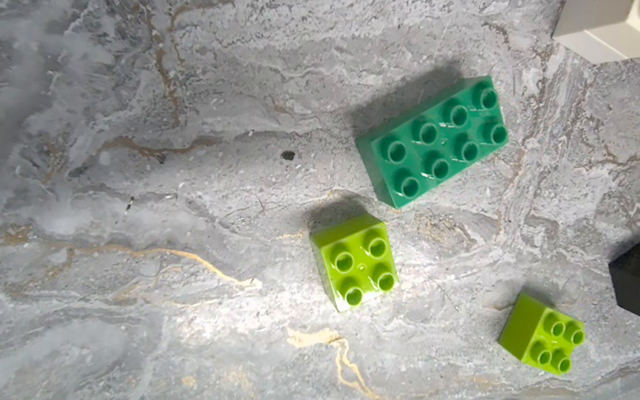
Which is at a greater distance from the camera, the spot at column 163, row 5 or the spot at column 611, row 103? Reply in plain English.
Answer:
The spot at column 611, row 103 is farther.
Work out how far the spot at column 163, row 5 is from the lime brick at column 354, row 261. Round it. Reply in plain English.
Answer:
Just about 12 cm.
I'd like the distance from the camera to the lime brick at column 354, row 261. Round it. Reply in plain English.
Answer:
About 17 cm.
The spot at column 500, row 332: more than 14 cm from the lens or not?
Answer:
Yep
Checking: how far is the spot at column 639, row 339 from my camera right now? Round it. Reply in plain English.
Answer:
26 cm.
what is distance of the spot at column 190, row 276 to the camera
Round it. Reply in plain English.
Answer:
17 cm.
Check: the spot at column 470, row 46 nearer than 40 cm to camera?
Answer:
Yep
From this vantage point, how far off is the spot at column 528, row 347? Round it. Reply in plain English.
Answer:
Its depth is about 21 cm.
